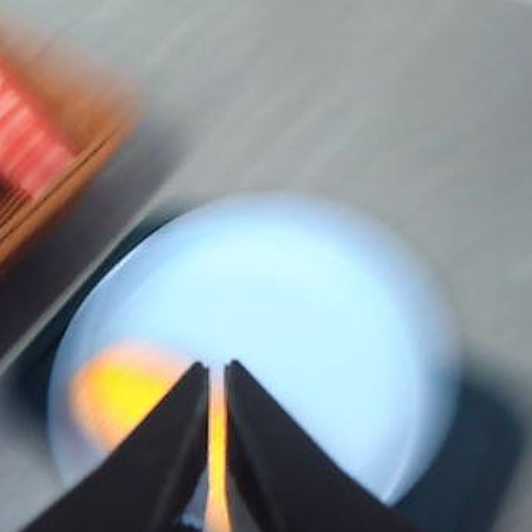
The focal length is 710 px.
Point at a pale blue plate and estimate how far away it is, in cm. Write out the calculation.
Pixel: (327, 308)
Endpoints: (63, 334), (458, 355)
Apparent size = sqrt((458 - 63)**2 + (355 - 334)**2) = 396 px
Physical size ~ 23.0 cm
Depth = focal length * physical size / apparent size = 710 * 23.0 / 396 = 41.2 cm
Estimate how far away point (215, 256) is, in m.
0.454
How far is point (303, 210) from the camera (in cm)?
48.4
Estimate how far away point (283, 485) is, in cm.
7.9
